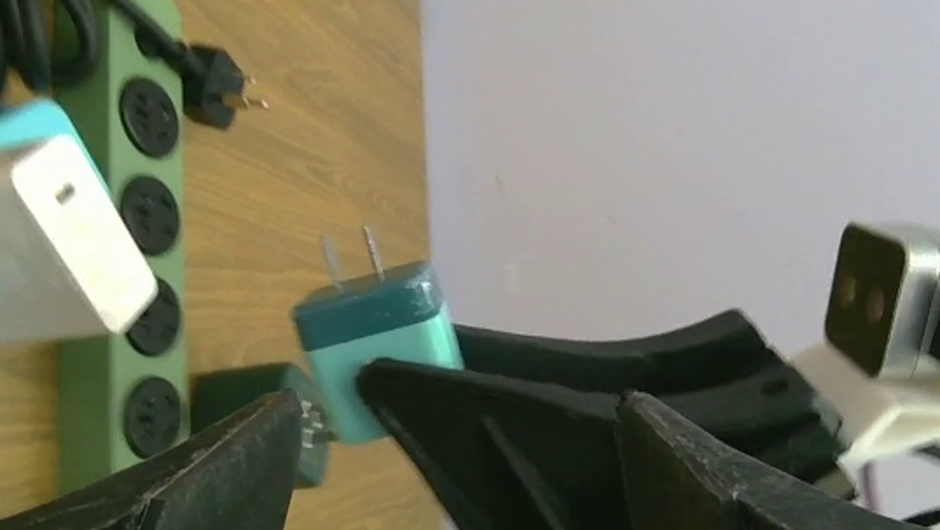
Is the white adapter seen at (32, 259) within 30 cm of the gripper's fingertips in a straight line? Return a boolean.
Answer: true
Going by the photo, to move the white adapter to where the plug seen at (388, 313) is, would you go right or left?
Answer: right
